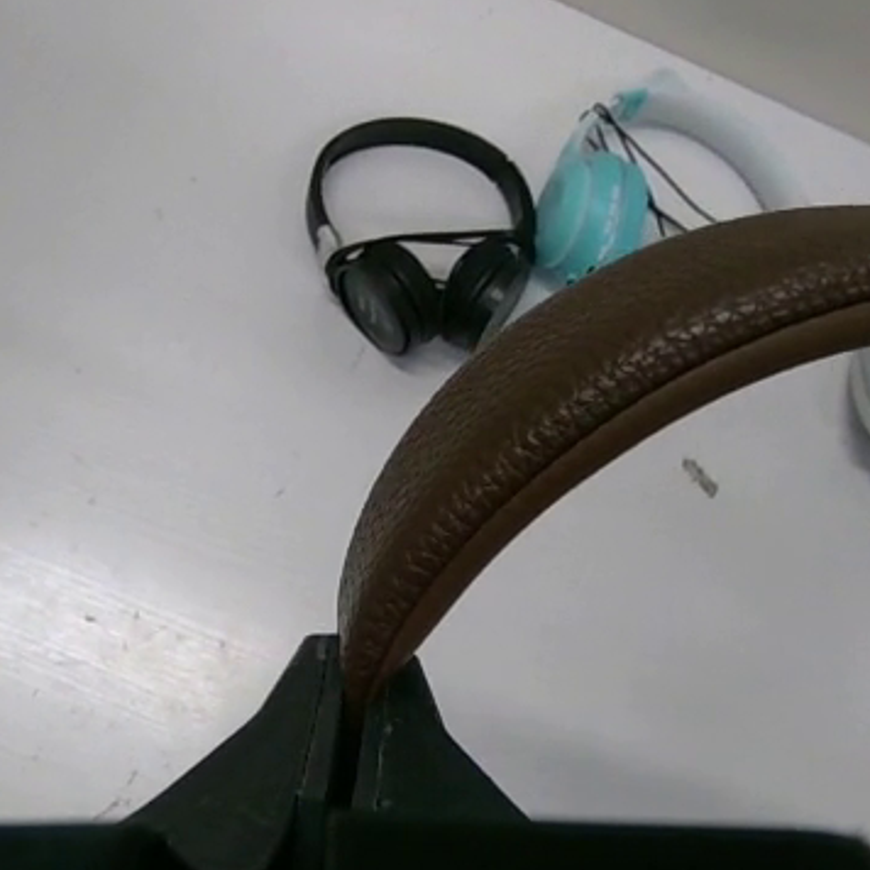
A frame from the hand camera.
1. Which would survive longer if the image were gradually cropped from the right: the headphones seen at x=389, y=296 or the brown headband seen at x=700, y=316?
The headphones
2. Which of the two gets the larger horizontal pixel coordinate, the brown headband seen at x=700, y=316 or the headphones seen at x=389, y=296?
The brown headband
